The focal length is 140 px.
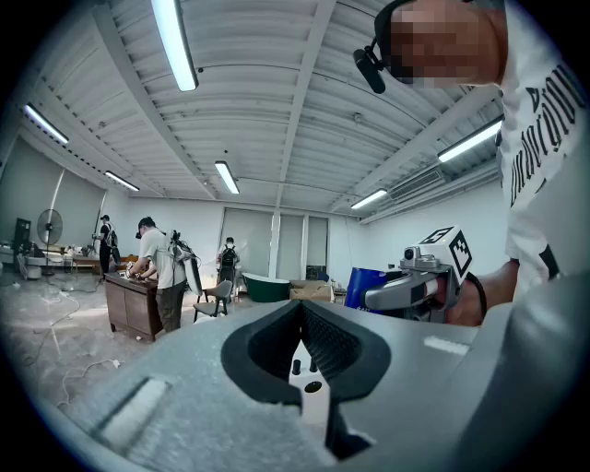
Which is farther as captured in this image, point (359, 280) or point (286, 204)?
point (286, 204)

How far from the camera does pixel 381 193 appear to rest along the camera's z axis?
2.624 metres

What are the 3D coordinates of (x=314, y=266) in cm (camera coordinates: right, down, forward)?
(62.1, 110.0, 456.1)

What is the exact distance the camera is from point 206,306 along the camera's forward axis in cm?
162.8

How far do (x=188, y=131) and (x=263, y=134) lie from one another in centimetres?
119.7

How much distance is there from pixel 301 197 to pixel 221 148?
253.3 centimetres

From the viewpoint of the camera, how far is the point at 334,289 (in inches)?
119.90

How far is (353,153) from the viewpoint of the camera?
6.751 feet

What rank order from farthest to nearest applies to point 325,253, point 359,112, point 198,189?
point 325,253, point 198,189, point 359,112

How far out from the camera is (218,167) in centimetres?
202.6

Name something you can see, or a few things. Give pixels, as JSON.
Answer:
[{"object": "wooden desk", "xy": [128, 305]}]

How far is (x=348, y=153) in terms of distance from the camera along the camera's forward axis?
2075 mm

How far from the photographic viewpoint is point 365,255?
4.764m

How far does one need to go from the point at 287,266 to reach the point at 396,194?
3.703 meters

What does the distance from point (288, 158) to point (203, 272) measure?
135.47 inches

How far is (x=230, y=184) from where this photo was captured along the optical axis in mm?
2679

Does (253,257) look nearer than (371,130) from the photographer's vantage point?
No

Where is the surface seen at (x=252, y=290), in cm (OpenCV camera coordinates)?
(-111.5, 144.0, 329.3)
